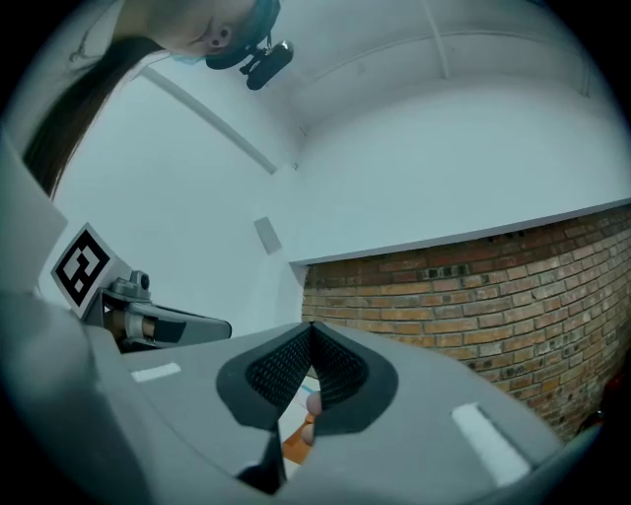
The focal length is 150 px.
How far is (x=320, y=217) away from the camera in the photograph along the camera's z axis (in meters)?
0.882

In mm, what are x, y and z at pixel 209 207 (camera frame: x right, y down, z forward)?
(-591, -235, 711)

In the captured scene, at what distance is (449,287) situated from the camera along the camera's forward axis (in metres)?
0.499

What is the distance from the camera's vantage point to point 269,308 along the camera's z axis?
30.34 inches

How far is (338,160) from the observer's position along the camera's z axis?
1004 millimetres

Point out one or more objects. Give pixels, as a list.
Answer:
- orange box [295,447]

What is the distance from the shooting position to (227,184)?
0.812 metres

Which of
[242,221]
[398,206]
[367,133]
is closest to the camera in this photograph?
[398,206]

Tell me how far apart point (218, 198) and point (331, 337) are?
3.145 feet

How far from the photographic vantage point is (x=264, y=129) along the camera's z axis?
1.054m

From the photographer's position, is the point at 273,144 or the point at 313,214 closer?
the point at 313,214

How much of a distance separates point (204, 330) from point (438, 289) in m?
0.772

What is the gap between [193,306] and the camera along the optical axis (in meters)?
0.560

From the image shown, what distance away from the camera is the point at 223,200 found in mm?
780

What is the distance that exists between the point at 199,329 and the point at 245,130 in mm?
1334

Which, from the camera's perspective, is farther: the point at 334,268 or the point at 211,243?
the point at 334,268

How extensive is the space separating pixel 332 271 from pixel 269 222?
478mm

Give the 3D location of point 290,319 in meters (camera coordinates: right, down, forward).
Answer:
(-0.144, 0.409, 0.815)
